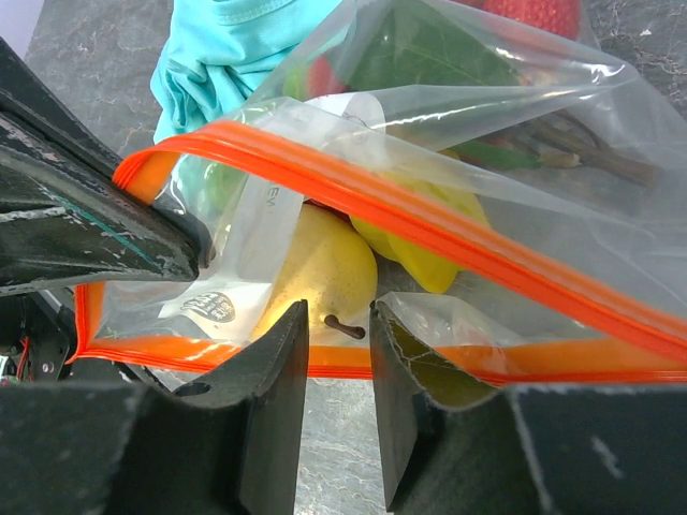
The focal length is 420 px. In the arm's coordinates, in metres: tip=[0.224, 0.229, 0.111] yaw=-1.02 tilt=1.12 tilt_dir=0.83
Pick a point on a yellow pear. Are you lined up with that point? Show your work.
Yellow pear: pixel (330, 265)
Where the gripper would land if lowered straight down: (424, 312)
Error right in the picture ≈ -0.018 m
Error up in the picture ≈ 0.018 m
Picture right, in the arm's axes = (cos(yaw), sin(yaw)) = (cos(-1.02), sin(-1.02)) = (0.523, -0.852)
Picture up, in the arm's axes = (-sin(yaw), cos(yaw)) = (0.852, 0.523)
Move = error right × picture right + error up × picture up = -0.018 × (0.523, -0.852) + 0.018 × (0.852, 0.523) = (0.006, 0.025) m
Goal = tip + move = (0.224, 0.229) + (0.006, 0.025) = (0.230, 0.254) m
Length of the move = √(0.006² + 0.025²) = 0.026 m
Lined up (within 0.02 m)? 0.026 ≥ 0.02, so no
